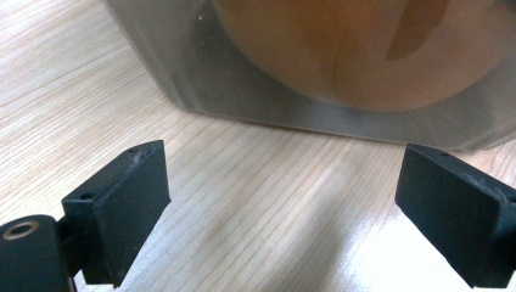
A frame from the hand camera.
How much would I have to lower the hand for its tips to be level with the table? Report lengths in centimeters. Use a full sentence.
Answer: To bring its tips level with the table, the hand must descend 2.6 centimeters.
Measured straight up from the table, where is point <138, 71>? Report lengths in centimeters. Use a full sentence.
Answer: Point <138, 71> is 0.0 centimeters above the table.
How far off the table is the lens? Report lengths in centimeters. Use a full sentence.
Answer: The lens's height over the table is 12.8 centimeters.
